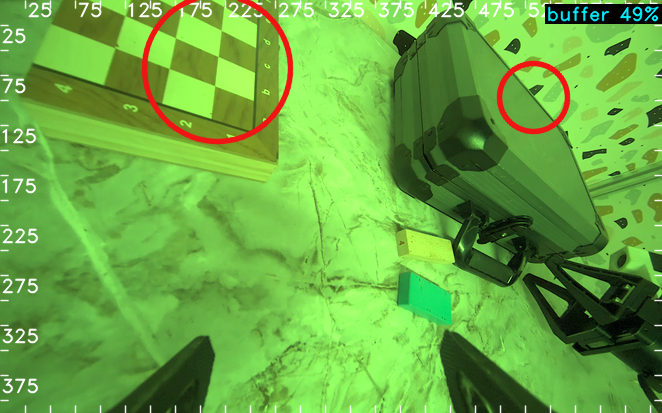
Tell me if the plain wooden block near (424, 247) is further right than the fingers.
Yes
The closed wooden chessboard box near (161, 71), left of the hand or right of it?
Left
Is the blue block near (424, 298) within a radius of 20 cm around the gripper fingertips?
Yes
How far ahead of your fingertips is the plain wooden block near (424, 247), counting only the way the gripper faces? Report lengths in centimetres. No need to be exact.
14 cm
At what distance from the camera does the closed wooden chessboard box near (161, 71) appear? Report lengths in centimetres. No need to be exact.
14 cm
